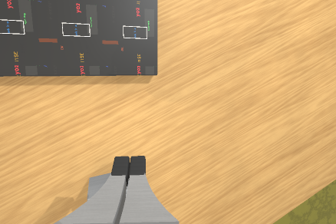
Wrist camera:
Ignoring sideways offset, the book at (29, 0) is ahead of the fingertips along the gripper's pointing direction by 10 cm.
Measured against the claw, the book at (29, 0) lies left.
